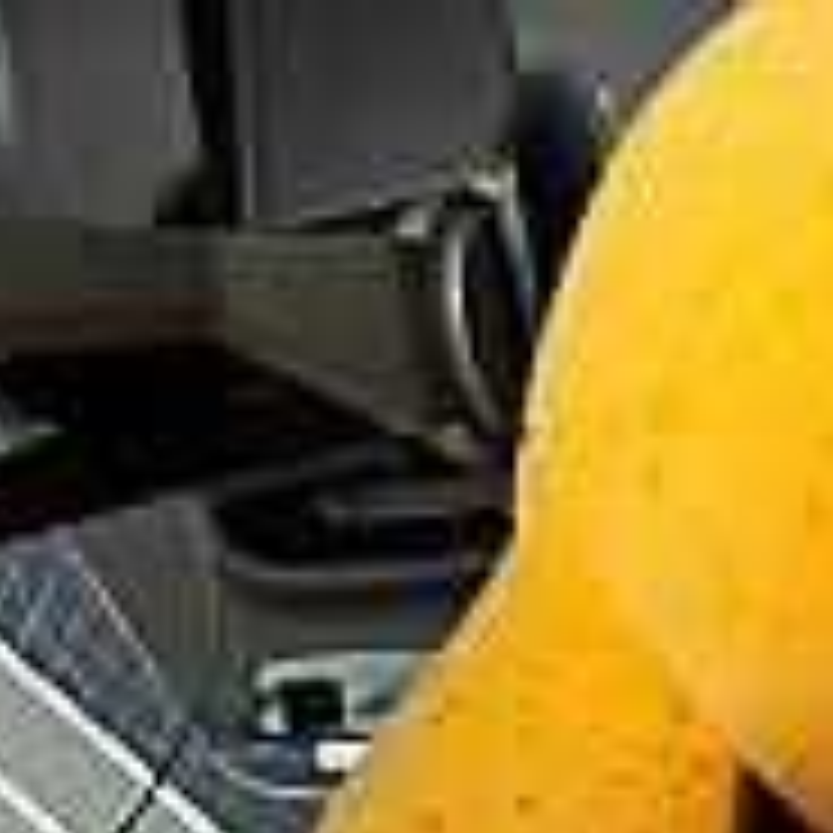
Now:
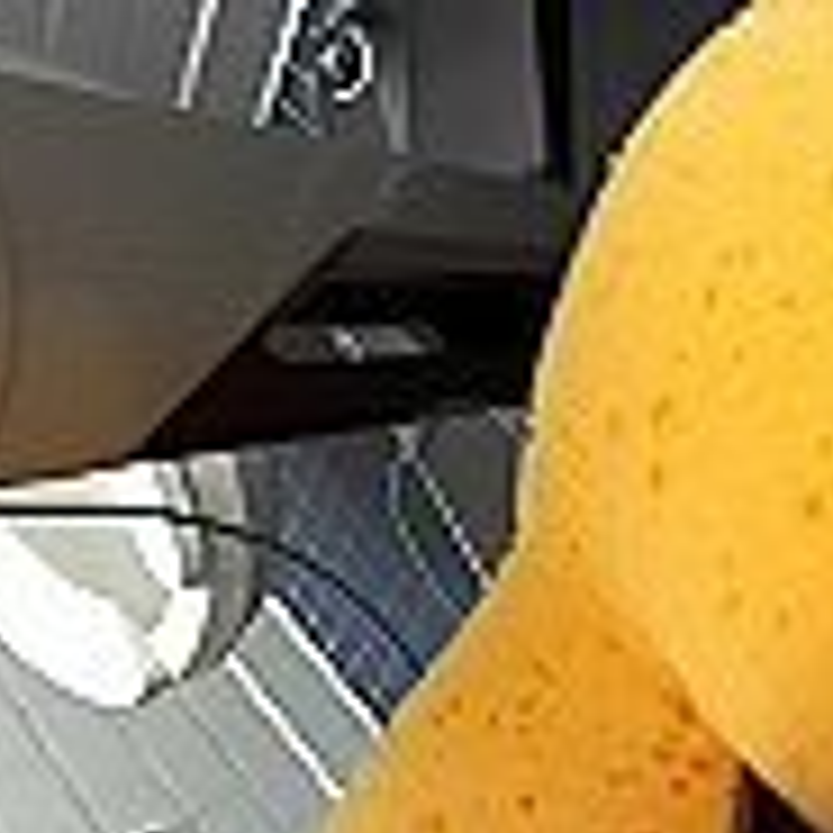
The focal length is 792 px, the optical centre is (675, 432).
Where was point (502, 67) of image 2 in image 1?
[134, 39]
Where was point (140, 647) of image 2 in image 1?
out of view
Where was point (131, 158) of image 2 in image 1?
out of view
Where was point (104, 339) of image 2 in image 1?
out of view
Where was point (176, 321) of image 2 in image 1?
out of view
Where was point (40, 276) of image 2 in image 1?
out of view
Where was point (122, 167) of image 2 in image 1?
out of view
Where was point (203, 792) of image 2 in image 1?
out of view
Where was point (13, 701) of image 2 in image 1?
out of view
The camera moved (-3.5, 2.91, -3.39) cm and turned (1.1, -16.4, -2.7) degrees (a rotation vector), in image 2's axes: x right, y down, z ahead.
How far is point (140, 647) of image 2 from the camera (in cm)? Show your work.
Match in image 1: out of view, so can't triangulate
Depth by eye ≈ 78.7 cm
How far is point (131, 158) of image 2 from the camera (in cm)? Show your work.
Match in image 1: out of view, so can't triangulate
Depth by eye ≈ 15.0 cm
